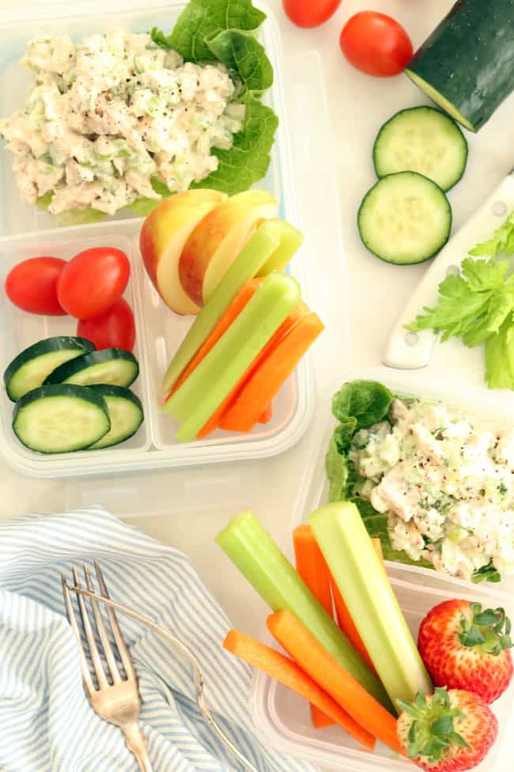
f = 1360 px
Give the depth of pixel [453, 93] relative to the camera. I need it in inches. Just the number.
24.6
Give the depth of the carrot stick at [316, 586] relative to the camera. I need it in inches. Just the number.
23.4
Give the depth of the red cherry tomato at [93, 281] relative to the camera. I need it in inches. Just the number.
24.2
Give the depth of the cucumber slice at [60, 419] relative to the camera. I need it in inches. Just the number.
23.9
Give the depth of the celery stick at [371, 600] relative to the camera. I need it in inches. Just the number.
22.2
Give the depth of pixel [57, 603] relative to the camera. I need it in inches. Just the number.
24.7
